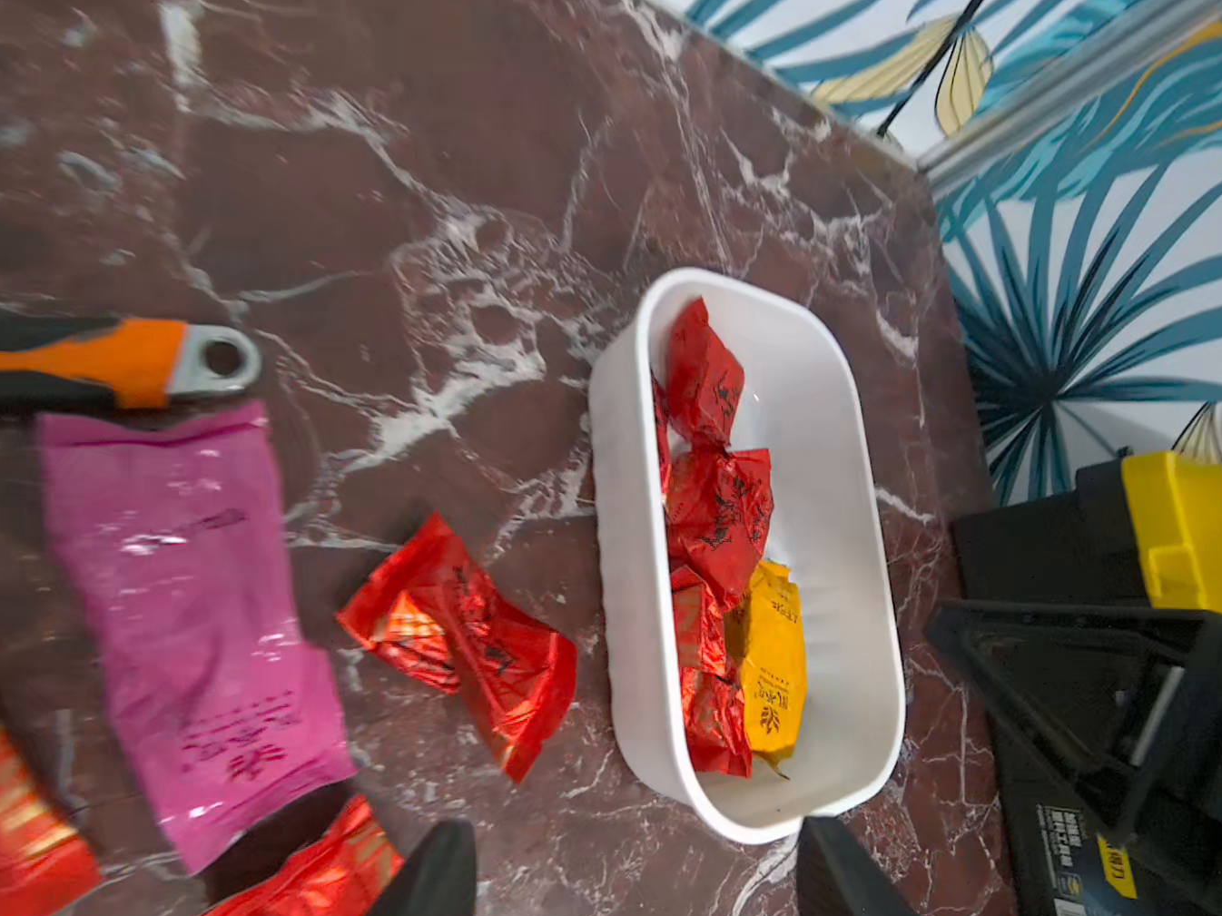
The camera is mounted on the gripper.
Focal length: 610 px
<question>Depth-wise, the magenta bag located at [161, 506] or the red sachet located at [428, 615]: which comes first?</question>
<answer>magenta bag</answer>
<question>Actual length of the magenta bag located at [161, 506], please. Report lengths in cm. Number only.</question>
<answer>11.9</answer>
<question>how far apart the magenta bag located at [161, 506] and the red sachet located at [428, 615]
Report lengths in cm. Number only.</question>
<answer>9.4</answer>
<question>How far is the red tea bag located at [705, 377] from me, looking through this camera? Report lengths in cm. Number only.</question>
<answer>30.4</answer>
